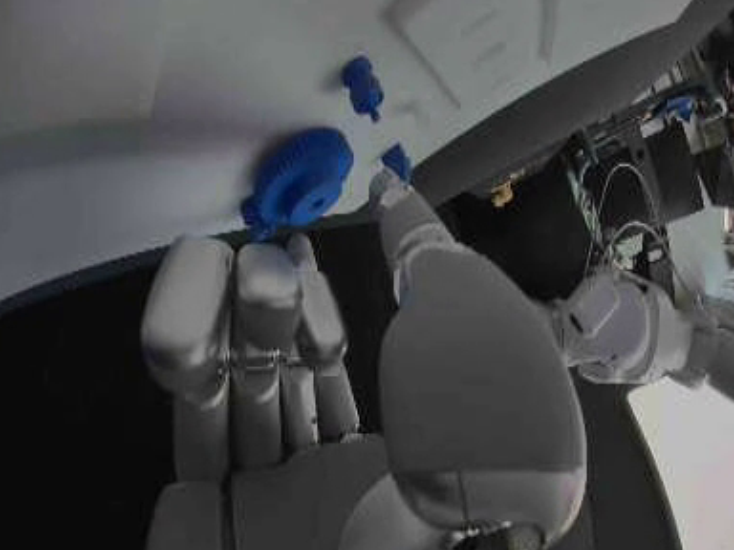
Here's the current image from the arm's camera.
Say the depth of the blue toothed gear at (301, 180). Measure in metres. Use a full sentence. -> Seen from the camera, the blue toothed gear at (301, 180) lies at a depth of 0.130 metres.
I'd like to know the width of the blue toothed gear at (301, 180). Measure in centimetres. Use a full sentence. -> The blue toothed gear at (301, 180) is approximately 4.3 centimetres in width.
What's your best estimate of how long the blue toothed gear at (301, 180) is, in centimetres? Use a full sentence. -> The maximum extent of the blue toothed gear at (301, 180) is roughly 7.3 centimetres.
